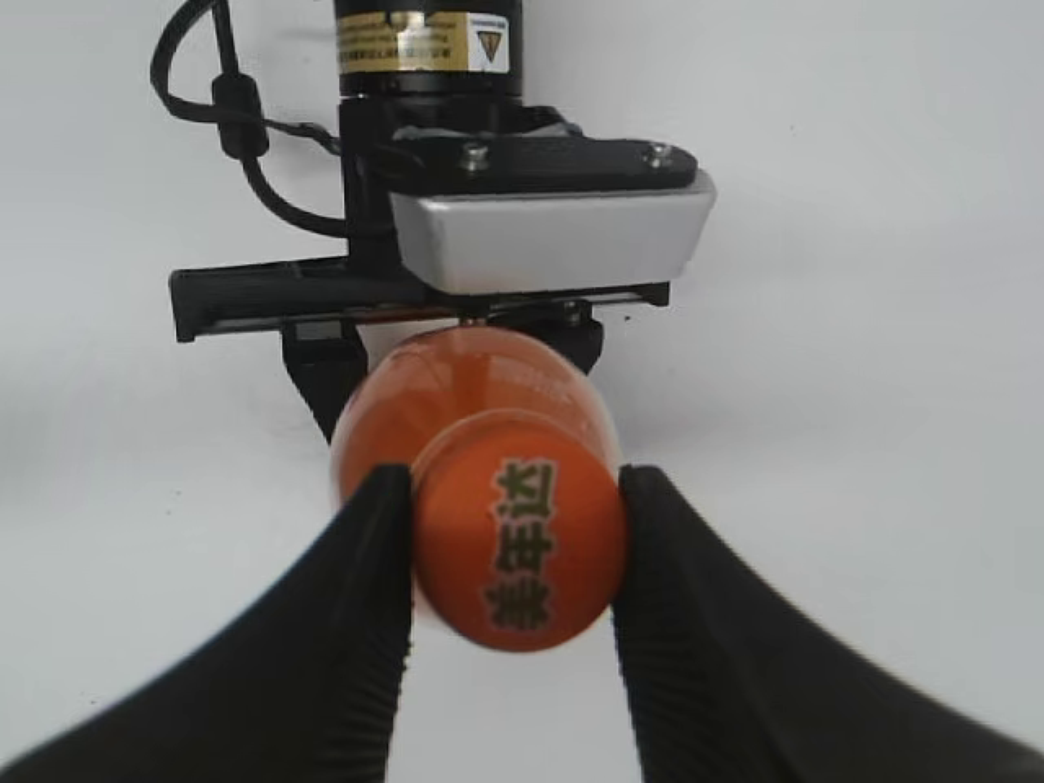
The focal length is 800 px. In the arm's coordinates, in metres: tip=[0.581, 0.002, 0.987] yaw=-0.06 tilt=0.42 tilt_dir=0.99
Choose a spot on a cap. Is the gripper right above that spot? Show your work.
Cap: pixel (519, 552)
Where the gripper would land: (519, 534)
Gap right in the image ≈ -0.004 m
Gap up in the image ≈ 0.003 m
Image right, in the arm's axes = (cos(yaw), sin(yaw)) = (cos(-0.06), sin(-0.06)) = (0.998, -0.060)
Image up, in the arm's axes = (-sin(yaw), cos(yaw)) = (0.060, 0.998)
Move = gap right * image right + gap up * image up = -0.004 * (0.998, -0.060) + 0.003 * (0.060, 0.998) = (-0.004, 0.003) m
Goal = tip + move = (0.581, 0.002) + (-0.004, 0.003) = (0.577, 0.005) m
Length of the move = sqrt((-0.004)^2 + 0.003^2) = 0.005 m
Lined up (within 0.02 m)? 0.005 < 0.02, so yes
